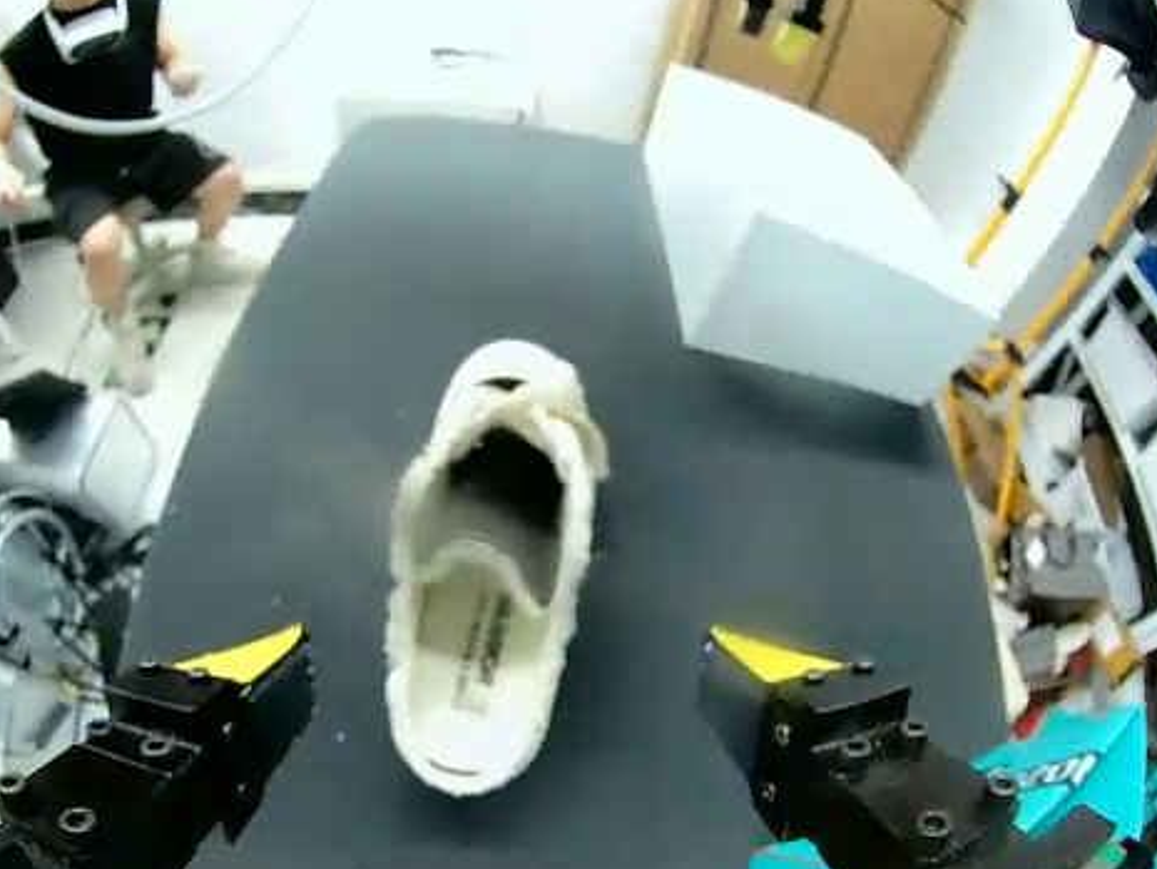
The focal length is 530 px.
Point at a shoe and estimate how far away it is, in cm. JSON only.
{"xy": [493, 563], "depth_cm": 22.7}
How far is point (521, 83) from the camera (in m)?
1.054
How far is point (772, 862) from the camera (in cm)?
20.1
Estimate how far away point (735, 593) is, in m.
0.310
